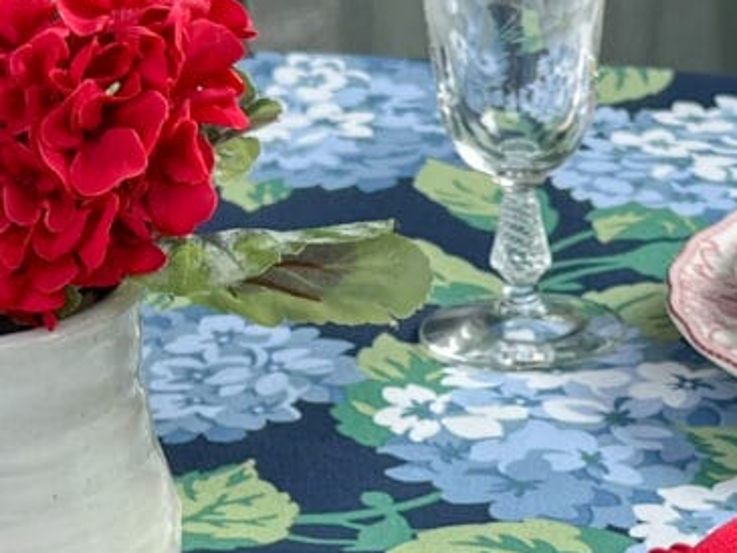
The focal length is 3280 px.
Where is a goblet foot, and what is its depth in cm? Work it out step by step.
Pixel: (521, 334)
Endpoints: (420, 336), (624, 329)
Span in the image = √((624 − 420)² + (336 − 329)²) = 204 px
Real span ≈ 6.9 cm
Distance from the camera = focal length × real span ÷ span in the image = 3280 × 6.9 ÷ 204 = 110.9 cm
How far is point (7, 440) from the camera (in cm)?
86.4
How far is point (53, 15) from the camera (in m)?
0.840
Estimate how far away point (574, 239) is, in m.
1.203
